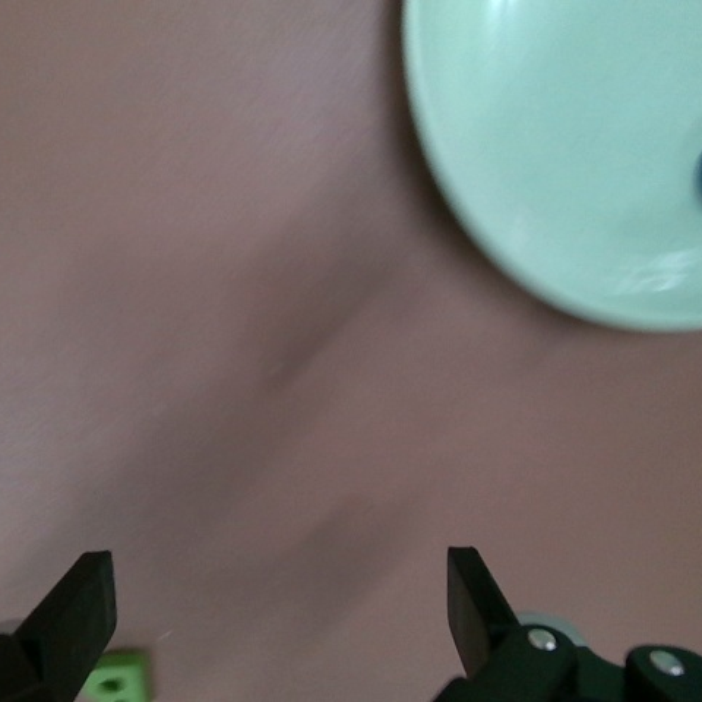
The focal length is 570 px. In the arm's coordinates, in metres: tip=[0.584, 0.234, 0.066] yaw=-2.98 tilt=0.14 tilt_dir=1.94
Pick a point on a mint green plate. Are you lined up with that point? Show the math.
Mint green plate: at (569, 116)
Spot straight below the gripper: (284, 457)
Offset right in the image ~ 0.105 m
Offset up in the image ~ 0.130 m
Image right, in the arm's axes = (cos(yaw), sin(yaw)) = (cos(-2.98), sin(-2.98)) = (-0.987, -0.161)
Image up, in the arm's axes = (-sin(yaw), cos(yaw)) = (0.161, -0.987)
Move = offset right * image right + offset up * image up = 0.105 * (-0.987, -0.161) + 0.130 * (0.161, -0.987) = (-0.083, -0.145) m
Target = tip + move = (0.584, 0.234) + (-0.083, -0.145) = (0.501, 0.089) m
Distance to move = sqrt((-0.083)**2 + (-0.145)**2) = 0.167 m
Lined up (within 0.02 m)? 0.167 >= 0.02, so no
